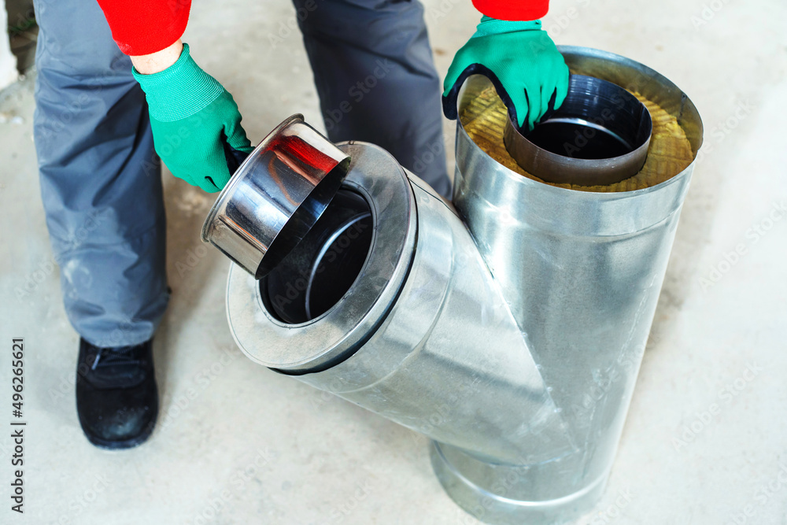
Tell me how long the yellow mineral wool insulation is, end to end. (in centimeters)
=> Maybe 22.1 centimeters.
Give your best guess for how wide the black work shoe is. (in centimeters)
=> 10.7 centimeters wide.
I need to know which of the black work shoe and the green rubber glove at <194, 123> is farther from the camera.
=> The black work shoe sits farther back.
Any idea how wide the green rubber glove at <194, 123> is in centimeters?
=> 9.0 centimeters, roughly.
Camera-to-yellow mineral wool insulation range in centimeters?
=> I'd estimate 91.8 centimeters.
